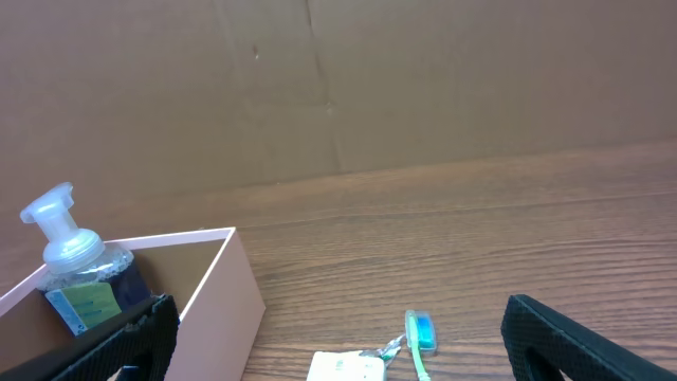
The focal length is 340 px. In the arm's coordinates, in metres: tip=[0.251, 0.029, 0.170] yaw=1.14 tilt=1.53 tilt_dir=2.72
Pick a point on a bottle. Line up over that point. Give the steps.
Bottle: at (92, 285)
Where the gripper would land: below the picture
Offset right in the picture ≈ -0.233 m
Offset up in the picture ≈ 0.156 m
Picture right, in the arm's axes = (cos(yaw), sin(yaw)) = (cos(1.14), sin(1.14)) = (0.418, 0.909)
Picture up, in the arm's axes = (-sin(yaw), cos(yaw)) = (-0.909, 0.418)
Move = offset right × picture right + offset up × picture up = -0.233 × (0.418, 0.909) + 0.156 × (-0.909, 0.418) = (-0.239, -0.147) m
New position = tip + move = (0.251, 0.029) + (-0.239, -0.147) = (0.012, -0.118) m
Distance to move = √((-0.239)² + (-0.147)²) = 0.281 m
Lined up before the move (within 0.02 m)? 0.281 ≥ 0.02, so no
